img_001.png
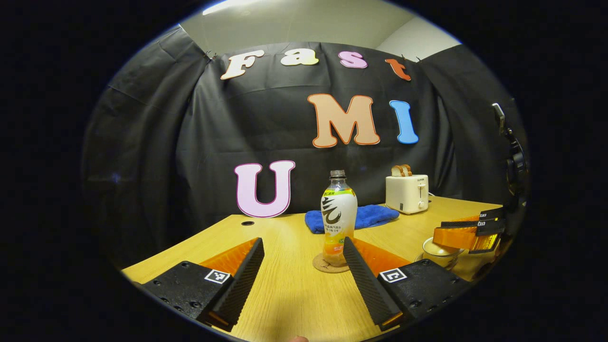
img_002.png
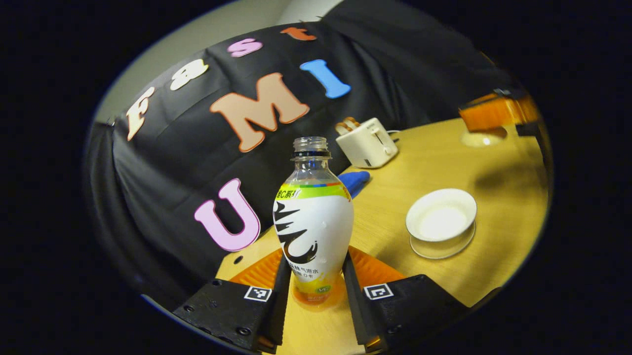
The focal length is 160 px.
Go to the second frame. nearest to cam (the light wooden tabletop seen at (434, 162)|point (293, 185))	Point (293, 185)
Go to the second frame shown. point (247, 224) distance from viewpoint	59 cm
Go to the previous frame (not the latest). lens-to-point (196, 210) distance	62 cm
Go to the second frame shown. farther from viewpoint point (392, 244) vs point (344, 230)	Point (392, 244)
